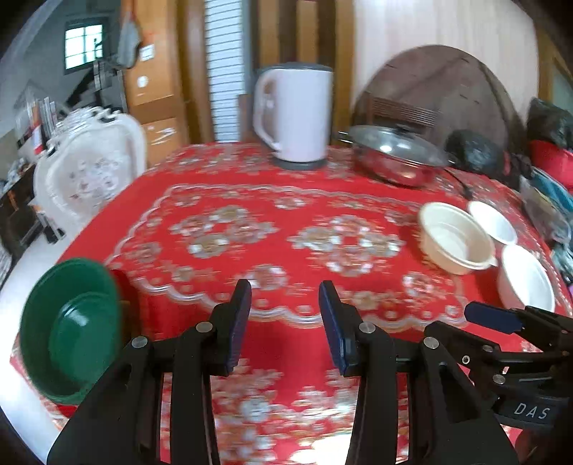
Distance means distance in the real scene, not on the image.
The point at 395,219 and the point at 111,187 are 35.5 inches apart.
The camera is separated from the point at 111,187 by 24.8 inches.
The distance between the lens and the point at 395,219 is 14.0 inches.
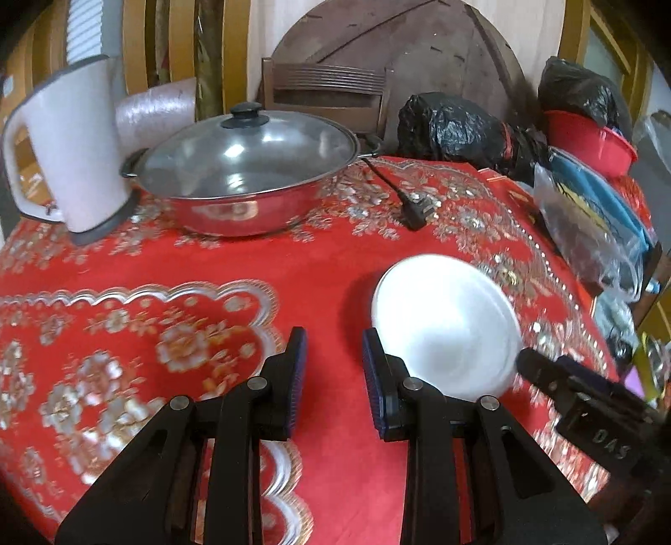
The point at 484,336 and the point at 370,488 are 6.2 inches apart.
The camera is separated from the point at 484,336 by 7.9 inches.
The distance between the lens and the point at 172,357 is 6.9 inches.
